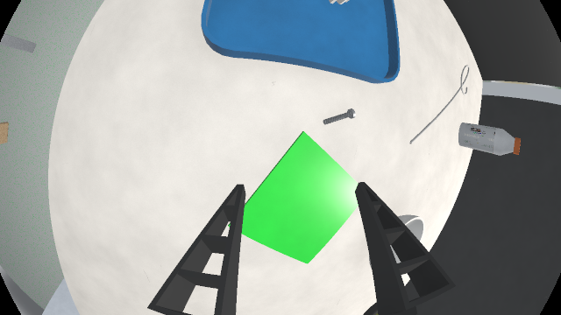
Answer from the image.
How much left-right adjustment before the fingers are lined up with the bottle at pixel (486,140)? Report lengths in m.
right 0.367m

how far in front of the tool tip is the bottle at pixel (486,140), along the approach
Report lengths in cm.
8.6cm

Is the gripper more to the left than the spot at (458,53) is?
yes

